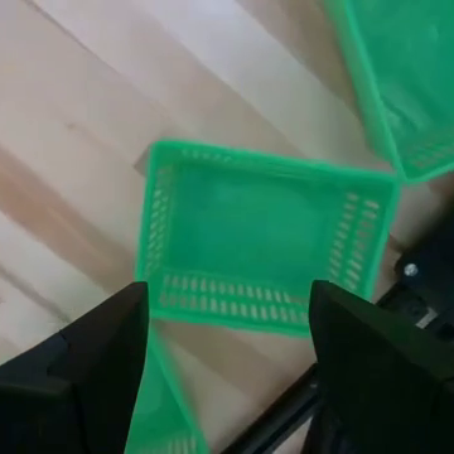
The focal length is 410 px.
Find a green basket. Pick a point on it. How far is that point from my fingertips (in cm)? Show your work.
Where the fingertips would meet: pixel (228, 298), depth ~ 10.9 cm
Green basket: pixel (265, 222), depth ~ 31.4 cm
Forward = object depth - fingertip depth = 31.4 - 10.9 = 20.5 cm
Right of the fingertips ~ 4.8 cm
Down from the fingertips ~ -2.3 cm
Distance = sqrt(forward**2 + right**2 + down**2) = sqrt(20.5**2 + 4.8**2 + (-2.3)**2) = 21.2 cm
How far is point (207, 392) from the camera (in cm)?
35.3
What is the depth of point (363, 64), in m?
0.244
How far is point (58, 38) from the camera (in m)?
0.282
